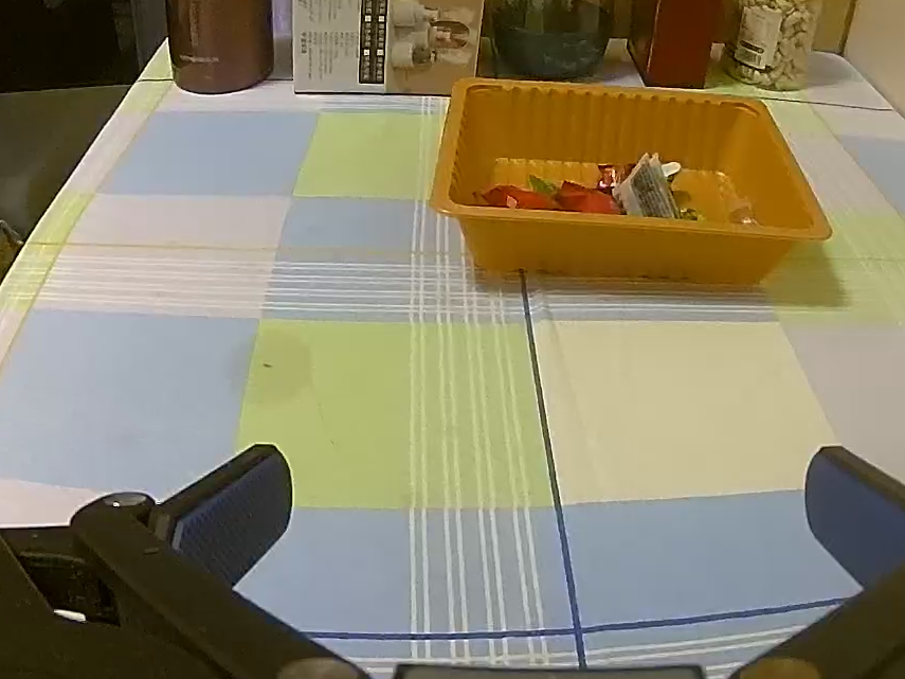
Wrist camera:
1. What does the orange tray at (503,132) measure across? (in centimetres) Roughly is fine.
27 centimetres
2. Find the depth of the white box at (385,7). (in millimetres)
705 millimetres
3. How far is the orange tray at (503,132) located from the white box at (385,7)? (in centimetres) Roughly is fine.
17 centimetres
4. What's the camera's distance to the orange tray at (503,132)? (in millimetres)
671 millimetres
